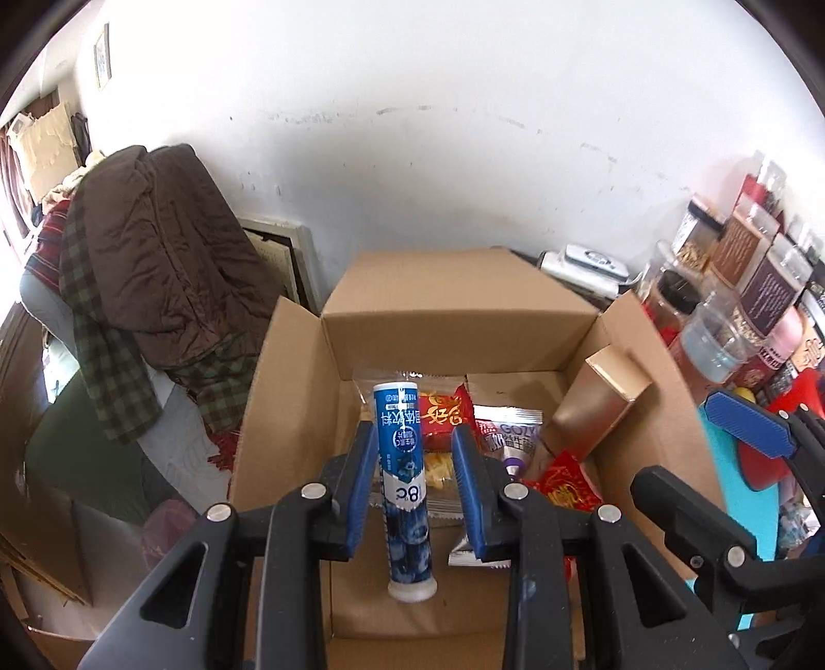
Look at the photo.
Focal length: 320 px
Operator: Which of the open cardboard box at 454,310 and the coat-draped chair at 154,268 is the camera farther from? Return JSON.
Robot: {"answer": "coat-draped chair"}
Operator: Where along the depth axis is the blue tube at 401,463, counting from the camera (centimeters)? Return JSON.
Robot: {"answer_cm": 17.9}
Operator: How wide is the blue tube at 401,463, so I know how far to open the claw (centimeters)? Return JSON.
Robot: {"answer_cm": 2.6}
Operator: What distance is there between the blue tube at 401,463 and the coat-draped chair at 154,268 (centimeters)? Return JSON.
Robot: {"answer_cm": 54.9}
